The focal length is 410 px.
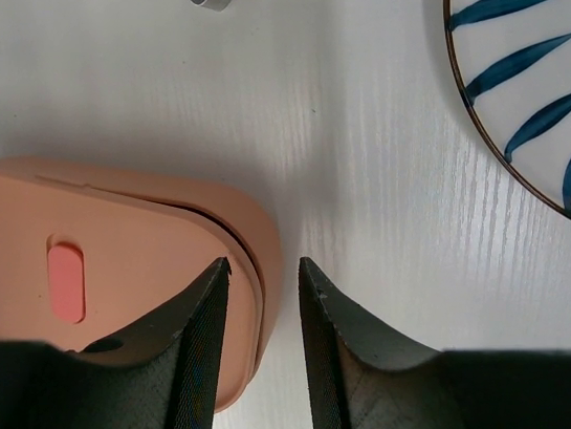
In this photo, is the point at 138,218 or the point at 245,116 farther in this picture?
the point at 245,116

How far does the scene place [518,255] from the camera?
0.608 ft

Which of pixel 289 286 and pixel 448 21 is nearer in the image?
pixel 448 21

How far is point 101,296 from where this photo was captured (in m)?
0.186

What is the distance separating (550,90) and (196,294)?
0.491 ft

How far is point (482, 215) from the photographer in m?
0.184

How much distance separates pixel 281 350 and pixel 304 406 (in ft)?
0.126

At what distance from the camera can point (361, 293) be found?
0.209 meters

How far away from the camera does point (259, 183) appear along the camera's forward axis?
20.3cm

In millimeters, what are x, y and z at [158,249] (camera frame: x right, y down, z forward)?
(-53, 14, 168)

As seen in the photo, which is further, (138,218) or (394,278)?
(394,278)

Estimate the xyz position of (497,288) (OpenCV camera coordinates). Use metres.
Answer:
(0.097, 0.034, 0.192)

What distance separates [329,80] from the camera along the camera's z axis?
0.181m

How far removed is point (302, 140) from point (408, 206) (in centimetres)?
5.7

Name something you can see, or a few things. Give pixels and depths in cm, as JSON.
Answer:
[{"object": "box wall", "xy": [269, 256], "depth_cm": 18.5}]

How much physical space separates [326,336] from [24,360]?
2.35 inches

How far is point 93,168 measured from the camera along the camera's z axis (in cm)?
20.6

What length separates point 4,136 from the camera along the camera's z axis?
0.753 feet
